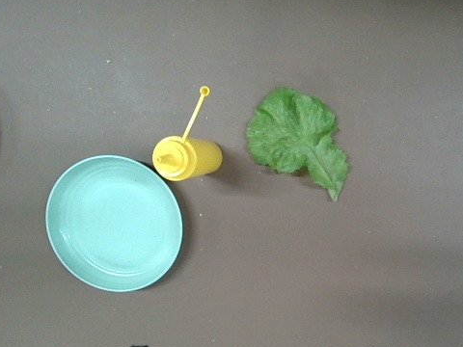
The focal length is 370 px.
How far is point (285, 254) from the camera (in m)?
0.556
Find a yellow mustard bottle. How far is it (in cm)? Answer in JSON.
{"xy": [185, 156], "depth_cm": 38.7}
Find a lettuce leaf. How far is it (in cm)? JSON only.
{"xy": [298, 139], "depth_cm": 51.6}
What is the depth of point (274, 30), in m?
0.503
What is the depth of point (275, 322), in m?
0.575
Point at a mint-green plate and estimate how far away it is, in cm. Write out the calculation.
Position in the image: (115, 224)
Edges: (63, 173), (164, 274)
Size in pixels = √((164 - 63)² + (274 - 173)²) = 143 px
Real size ≈ 20.0 cm
Distance = focal length · real size / size in pixels = 370 · 20.0 / 143 = 51.7 cm
